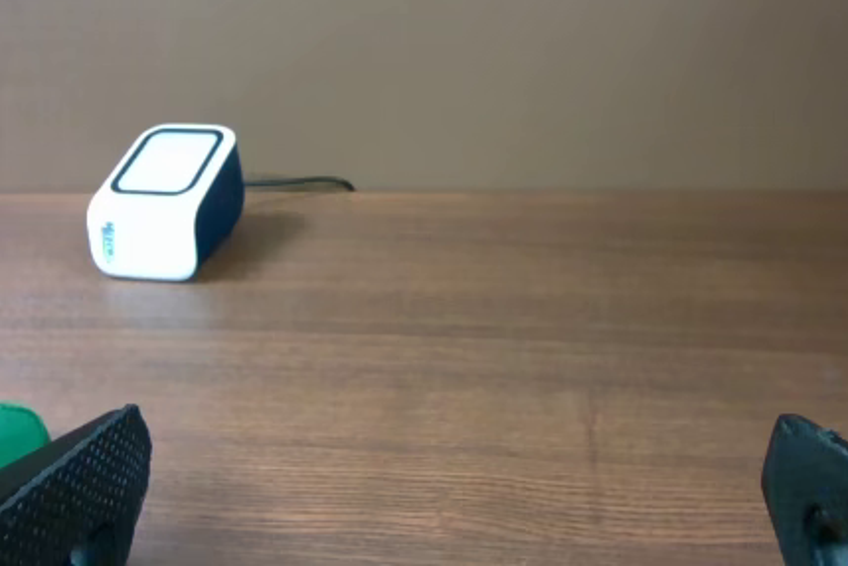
Distance from the fingertips to the small white barcode scanner at (167, 206): forty-four centimetres.
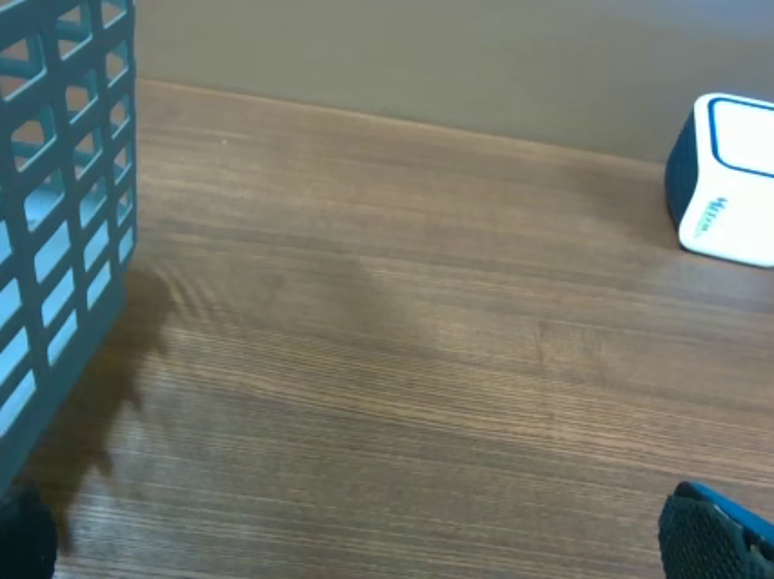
Distance from the fingertips to the small white barcode scanner at (745, 198): forty-five centimetres.
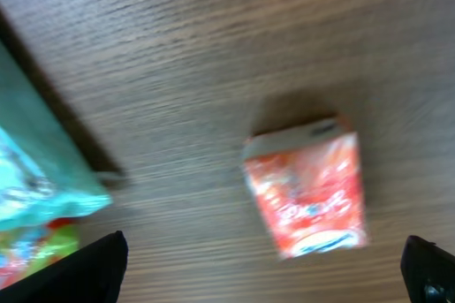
Distance from the fingertips to the pale blue packet at (43, 187): thirteen centimetres.
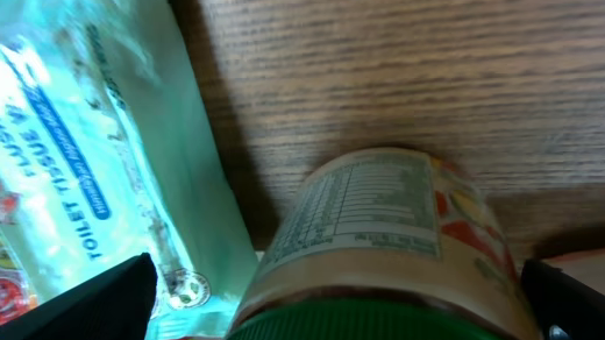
Distance from the fingertips to the pale blue packet at (90, 136): seven centimetres.
